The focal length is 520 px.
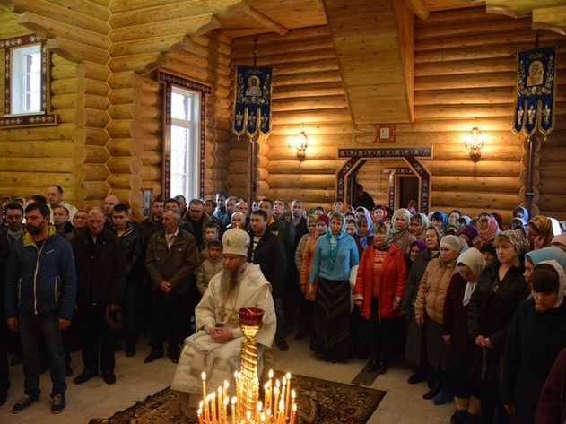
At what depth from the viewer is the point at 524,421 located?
3488 millimetres

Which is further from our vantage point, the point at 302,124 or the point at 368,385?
the point at 302,124

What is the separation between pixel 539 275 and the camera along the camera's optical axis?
3321 mm

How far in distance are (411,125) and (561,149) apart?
3.20m

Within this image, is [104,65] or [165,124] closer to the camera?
[104,65]

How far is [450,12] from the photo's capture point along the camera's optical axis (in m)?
11.3

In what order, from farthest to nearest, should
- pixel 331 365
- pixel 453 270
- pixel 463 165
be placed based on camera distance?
pixel 463 165 → pixel 331 365 → pixel 453 270

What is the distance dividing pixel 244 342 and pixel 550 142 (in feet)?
32.5

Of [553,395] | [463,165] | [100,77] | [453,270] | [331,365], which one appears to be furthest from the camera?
[463,165]

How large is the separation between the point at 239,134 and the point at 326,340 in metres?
7.28

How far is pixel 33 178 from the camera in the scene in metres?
10.1

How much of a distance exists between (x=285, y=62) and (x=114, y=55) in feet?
16.5

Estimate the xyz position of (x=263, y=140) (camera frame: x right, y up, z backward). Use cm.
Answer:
(-52, 190, -1368)

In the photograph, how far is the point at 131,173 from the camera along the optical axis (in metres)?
9.46

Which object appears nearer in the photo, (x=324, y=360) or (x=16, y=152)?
(x=324, y=360)

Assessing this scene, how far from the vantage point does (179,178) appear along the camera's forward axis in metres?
13.0

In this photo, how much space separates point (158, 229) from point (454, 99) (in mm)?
7486

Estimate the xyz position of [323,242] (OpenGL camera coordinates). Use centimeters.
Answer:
(51, -39, -652)

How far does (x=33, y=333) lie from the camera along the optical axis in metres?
4.91

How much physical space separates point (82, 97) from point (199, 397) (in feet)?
21.2

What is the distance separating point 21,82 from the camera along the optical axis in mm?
11029

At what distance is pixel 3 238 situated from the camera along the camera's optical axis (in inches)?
196

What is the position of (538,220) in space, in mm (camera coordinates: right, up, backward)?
(2660, -84, -5293)
